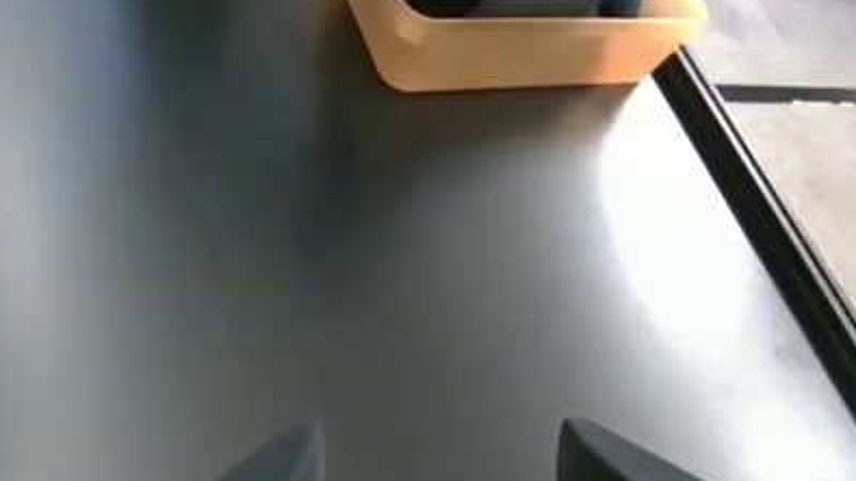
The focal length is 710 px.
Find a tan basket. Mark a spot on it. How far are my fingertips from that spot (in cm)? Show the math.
Where the fingertips would meet: pixel (459, 454), depth ≈ 10.9 cm
Tan basket: pixel (441, 55), depth ≈ 45.6 cm
Ahead = object depth - fingertip depth = 45.6 - 10.9 = 34.7 cm
Right of the fingertips ≈ 2.2 cm
Down from the fingertips ≈ -19.9 cm
Straight-line distance = sqrt(ahead^2 + right^2 + down^2) = sqrt(34.7^2 + 2.2^2 + (-19.9)^2) = 40.1 cm
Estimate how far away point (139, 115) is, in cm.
41.4
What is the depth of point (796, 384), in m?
0.463
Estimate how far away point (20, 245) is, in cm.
35.4
